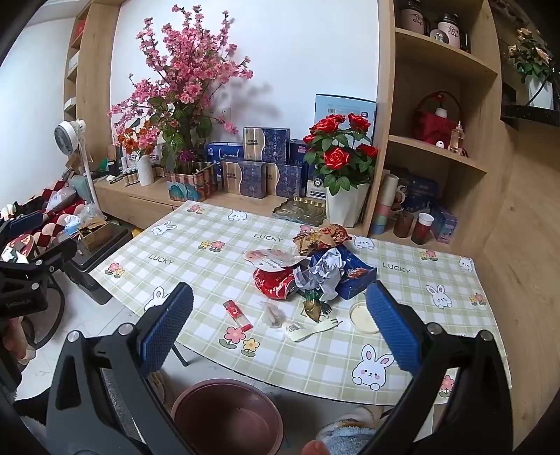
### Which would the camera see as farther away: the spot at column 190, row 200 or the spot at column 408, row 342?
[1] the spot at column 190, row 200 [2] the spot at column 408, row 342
1

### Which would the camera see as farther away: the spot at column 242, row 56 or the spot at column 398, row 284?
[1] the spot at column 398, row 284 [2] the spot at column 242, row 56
2

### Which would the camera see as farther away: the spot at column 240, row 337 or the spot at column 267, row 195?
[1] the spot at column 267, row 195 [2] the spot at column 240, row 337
1

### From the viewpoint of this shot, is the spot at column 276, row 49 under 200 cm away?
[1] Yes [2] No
1

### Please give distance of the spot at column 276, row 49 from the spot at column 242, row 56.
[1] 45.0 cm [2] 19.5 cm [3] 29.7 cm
2

